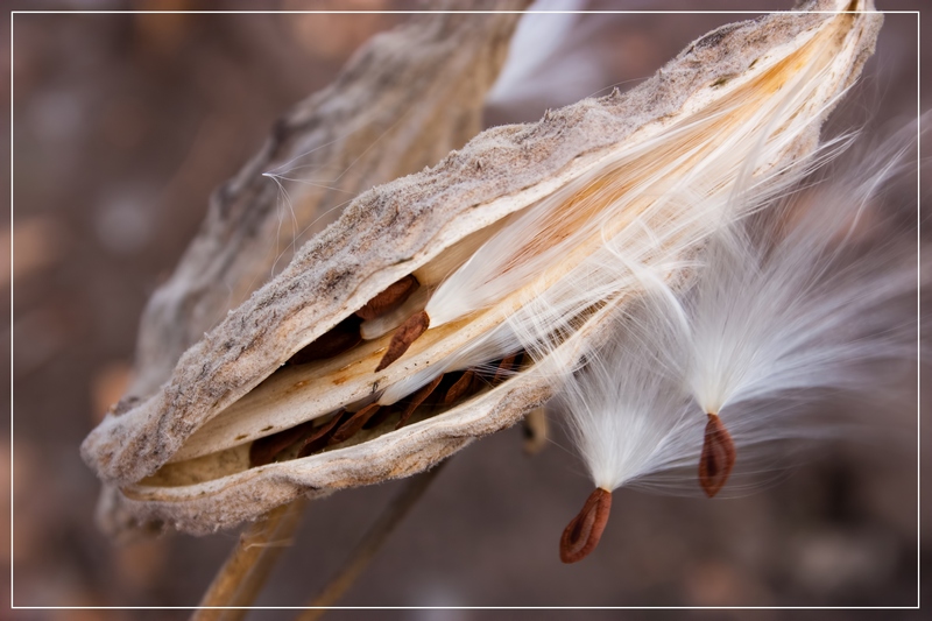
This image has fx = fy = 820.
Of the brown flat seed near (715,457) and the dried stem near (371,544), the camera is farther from the dried stem.
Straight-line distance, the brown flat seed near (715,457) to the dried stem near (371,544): 1.9 in.
